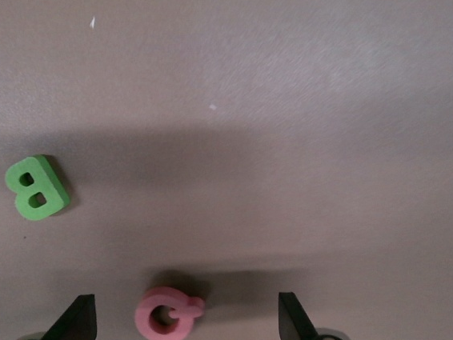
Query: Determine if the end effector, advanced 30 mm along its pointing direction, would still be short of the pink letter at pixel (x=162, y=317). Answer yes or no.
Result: no
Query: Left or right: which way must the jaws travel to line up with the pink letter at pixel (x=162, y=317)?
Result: left
